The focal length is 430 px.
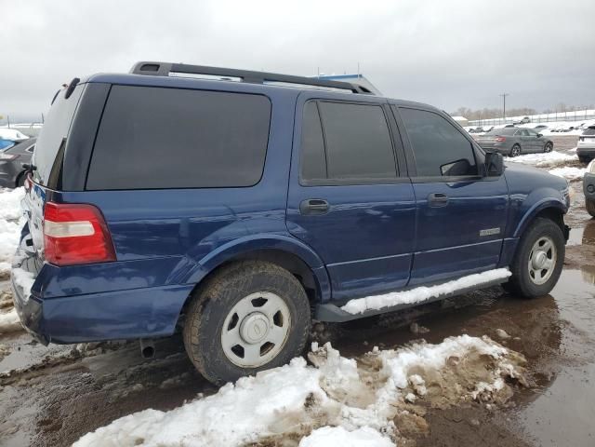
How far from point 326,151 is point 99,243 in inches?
61.7

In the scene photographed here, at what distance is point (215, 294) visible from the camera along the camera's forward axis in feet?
8.46

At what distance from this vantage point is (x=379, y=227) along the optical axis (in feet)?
10.2

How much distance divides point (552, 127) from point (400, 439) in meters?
78.4

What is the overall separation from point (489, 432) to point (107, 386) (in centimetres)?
244

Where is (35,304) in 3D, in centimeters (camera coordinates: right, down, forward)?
(-138, 42, 225)

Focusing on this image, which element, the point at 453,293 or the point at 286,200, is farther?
the point at 453,293

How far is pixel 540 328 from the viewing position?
12.3 ft

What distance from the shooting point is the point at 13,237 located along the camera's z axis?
619 cm

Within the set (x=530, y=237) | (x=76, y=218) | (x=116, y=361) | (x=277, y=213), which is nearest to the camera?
(x=76, y=218)

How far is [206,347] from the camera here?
8.52ft

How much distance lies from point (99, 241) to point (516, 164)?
13.6 feet

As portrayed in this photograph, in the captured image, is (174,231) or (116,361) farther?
(116,361)

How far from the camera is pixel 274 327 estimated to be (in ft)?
9.32

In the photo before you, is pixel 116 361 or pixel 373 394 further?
pixel 116 361

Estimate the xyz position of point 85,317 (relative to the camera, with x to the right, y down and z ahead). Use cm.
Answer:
(-113, 50, 227)

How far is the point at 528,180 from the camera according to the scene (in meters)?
4.10

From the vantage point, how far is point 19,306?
2.47 m

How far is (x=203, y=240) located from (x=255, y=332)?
0.71 m

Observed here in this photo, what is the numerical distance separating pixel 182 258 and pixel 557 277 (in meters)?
3.98

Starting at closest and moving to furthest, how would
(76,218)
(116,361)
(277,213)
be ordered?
(76,218)
(277,213)
(116,361)

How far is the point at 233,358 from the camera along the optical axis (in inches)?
107

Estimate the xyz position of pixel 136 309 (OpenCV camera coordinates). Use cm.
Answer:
(-89, 48, 238)
